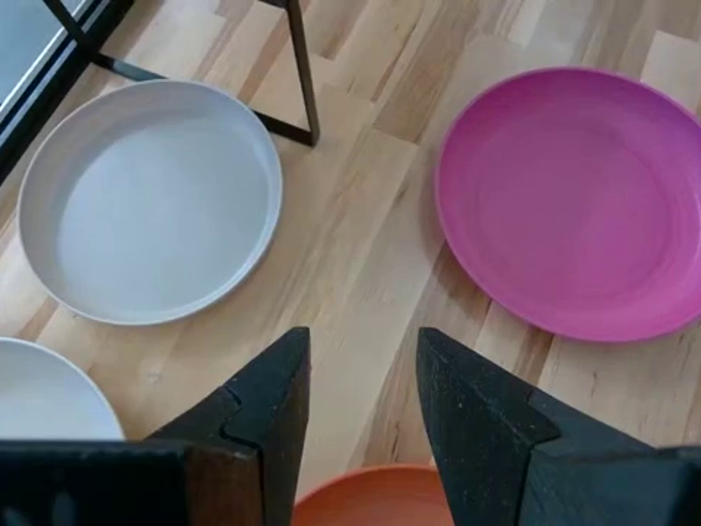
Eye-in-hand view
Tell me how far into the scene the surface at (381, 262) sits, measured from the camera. Roughly 328 millimeters
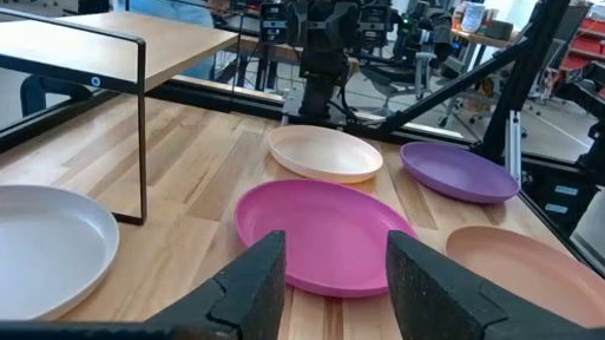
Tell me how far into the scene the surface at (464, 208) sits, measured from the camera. Roughly 560 millimeters
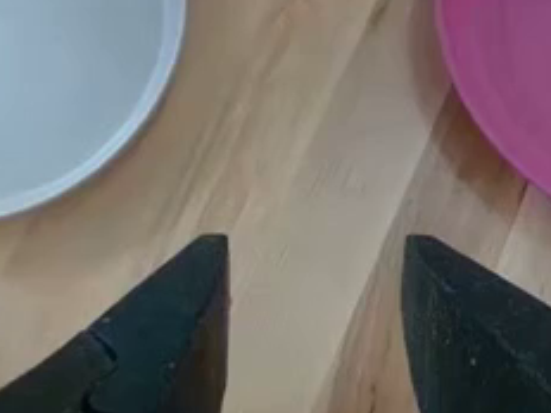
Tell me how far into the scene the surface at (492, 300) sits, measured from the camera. Roughly 85 millimeters
